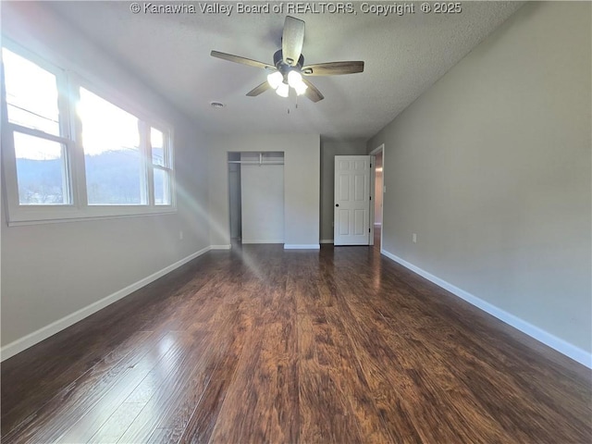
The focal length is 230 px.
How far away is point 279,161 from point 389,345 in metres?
4.61

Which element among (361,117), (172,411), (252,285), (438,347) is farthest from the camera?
(361,117)

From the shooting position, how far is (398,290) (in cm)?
257

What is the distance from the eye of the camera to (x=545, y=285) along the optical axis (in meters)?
1.60

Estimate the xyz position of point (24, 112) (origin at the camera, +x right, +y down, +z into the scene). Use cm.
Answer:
(-185, -75, 157)

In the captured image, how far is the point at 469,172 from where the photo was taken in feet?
7.41

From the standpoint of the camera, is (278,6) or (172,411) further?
(278,6)

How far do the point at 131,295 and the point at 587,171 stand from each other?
375 cm

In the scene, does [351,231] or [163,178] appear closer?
[163,178]

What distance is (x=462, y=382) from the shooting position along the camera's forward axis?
1.24 m

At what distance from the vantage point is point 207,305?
7.18 ft

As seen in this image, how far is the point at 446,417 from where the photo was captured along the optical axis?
1.03m

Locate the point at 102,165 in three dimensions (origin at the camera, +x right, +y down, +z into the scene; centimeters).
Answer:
(-187, -55, 223)

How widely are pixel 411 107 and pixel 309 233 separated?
2.86m

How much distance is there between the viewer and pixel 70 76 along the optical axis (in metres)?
1.87

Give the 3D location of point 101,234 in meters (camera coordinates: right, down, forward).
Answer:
(-1.80, 0.12, 2.14)

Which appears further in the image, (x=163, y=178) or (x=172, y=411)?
(x=163, y=178)

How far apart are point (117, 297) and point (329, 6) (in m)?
3.16

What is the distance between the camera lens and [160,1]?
1720mm

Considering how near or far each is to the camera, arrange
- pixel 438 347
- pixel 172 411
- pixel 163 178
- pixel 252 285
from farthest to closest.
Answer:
pixel 163 178
pixel 252 285
pixel 438 347
pixel 172 411

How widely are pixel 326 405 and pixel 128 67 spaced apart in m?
3.42

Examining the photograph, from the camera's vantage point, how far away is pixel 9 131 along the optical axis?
1469mm

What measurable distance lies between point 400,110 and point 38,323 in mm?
4654
